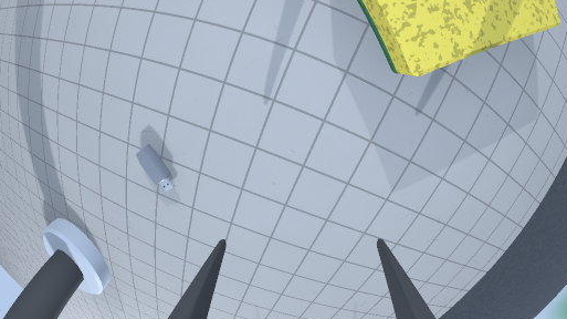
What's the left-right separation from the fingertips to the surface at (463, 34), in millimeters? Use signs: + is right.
65

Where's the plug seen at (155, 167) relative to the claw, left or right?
left

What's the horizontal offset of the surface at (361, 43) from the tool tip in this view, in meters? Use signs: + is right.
0.028

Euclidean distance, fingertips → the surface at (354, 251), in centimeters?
6.1

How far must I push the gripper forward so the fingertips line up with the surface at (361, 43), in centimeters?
3.4

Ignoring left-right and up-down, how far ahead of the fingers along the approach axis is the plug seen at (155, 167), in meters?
0.028

